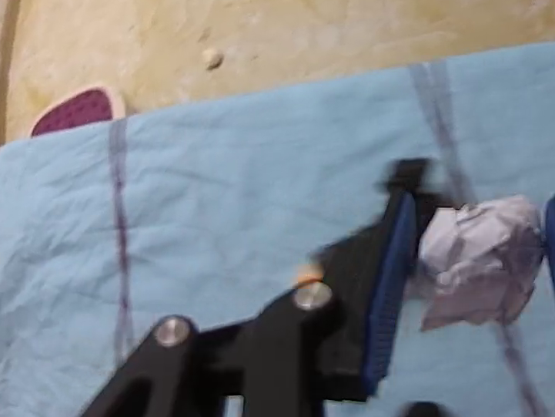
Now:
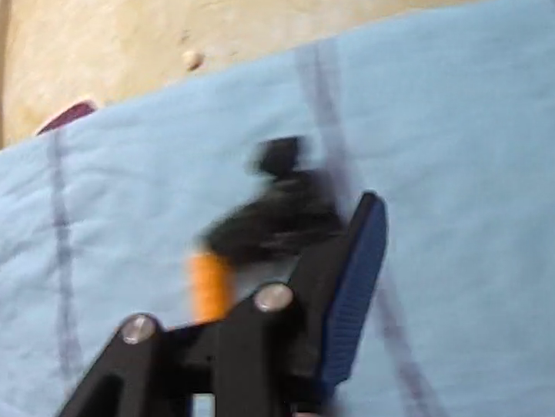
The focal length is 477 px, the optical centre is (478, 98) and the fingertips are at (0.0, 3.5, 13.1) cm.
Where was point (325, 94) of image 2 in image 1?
[442, 116]
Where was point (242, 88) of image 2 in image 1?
[349, 101]
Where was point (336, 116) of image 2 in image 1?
[453, 138]
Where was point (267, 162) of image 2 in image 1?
[392, 181]
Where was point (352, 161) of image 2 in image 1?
[469, 185]
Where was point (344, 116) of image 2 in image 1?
[462, 139]
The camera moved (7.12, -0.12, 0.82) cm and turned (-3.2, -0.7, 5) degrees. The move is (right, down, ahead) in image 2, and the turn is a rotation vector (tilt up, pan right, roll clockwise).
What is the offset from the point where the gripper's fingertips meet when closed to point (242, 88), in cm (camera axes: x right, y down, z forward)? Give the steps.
Match in image 1: (349, 101)
Lens distortion: too large to triangulate
Depth ≈ 26.4 cm
Right of the camera ≈ -14.3 cm
Down from the camera ≈ -0.6 cm
Offset = (right, down, depth) - fingertips = (-14.3, -0.6, 26.4) - (0.0, 3.5, 13.1) = (-14.3, -4.1, 13.3) cm
Between the fingers? no
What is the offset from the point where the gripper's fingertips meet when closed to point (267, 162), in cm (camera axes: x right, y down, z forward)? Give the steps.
Match in image 1: (392, 181)
Lens distortion: too large to triangulate
Depth ≈ 21.5 cm
Right of the camera ≈ -10.3 cm
Down from the camera ≈ 3.1 cm
Offset = (right, down, depth) - fingertips = (-10.3, 3.1, 21.5) - (0.0, 3.5, 13.1) = (-10.3, -0.4, 8.4) cm
Between the fingers? no
